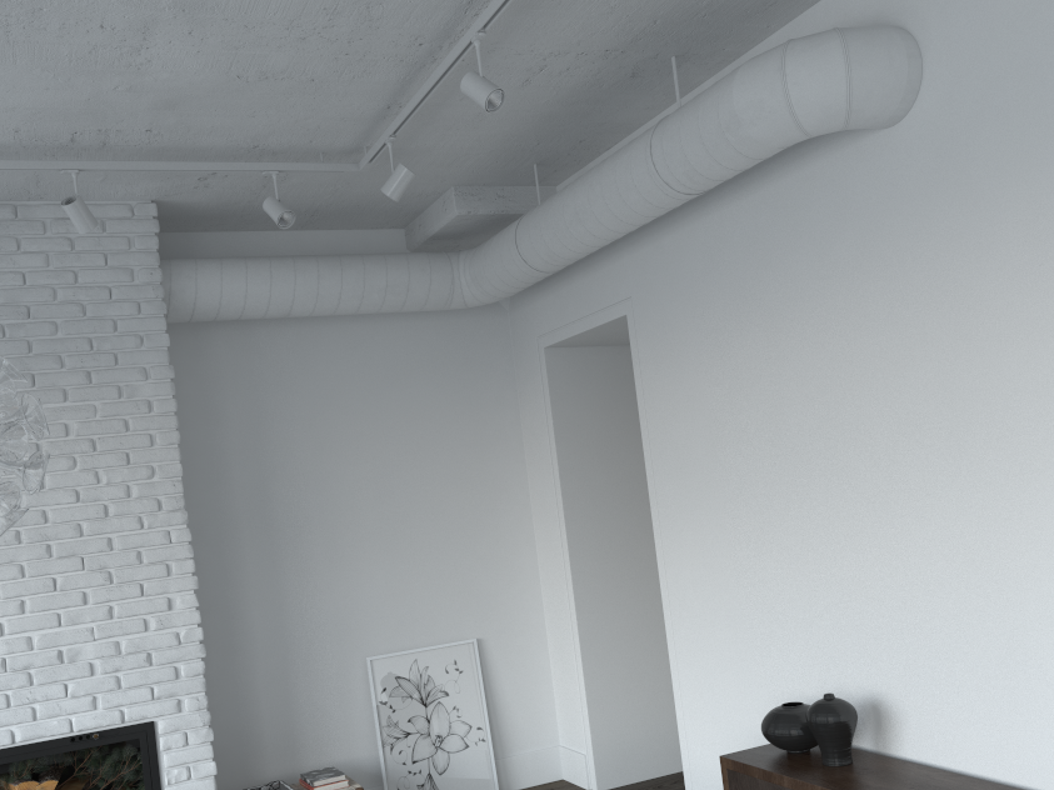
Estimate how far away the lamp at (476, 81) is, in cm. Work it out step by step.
Edges: (472, 36), (497, 109)
Actual size ~ 25.0 cm
Apparent size = sqrt((497 - 472)**2 + (109 - 36)**2) = 77 px
Focal length ~ 1110 px
Depth = focal length * actual size / apparent size = 1110 * 25.0 / 77 = 360.4 cm
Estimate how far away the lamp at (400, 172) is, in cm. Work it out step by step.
Edges: (393, 134), (386, 196)
Actual size ~ 25.1 cm
Apparent size = sqrt((393 - 386)**2 + (196 - 134)**2) = 62 px
Depth = focal length * actual size / apparent size = 1110 * 25.1 / 62 = 449.4 cm
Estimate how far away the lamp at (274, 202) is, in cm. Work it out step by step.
Edges: (268, 174), (289, 227)
Actual size ~ 24.2 cm
Apparent size = sqrt((289 - 268)**2 + (227 - 174)**2) = 57 px
Depth = focal length * actual size / apparent size = 1110 * 24.2 / 57 = 471.3 cm
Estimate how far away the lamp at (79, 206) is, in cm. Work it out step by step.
Edges: (70, 171), (95, 232)
Actual size ~ 26.2 cm
Apparent size = sqrt((95 - 70)**2 + (232 - 171)**2) = 66 px
Depth = focal length * actual size / apparent size = 1110 * 26.2 / 66 = 440.6 cm
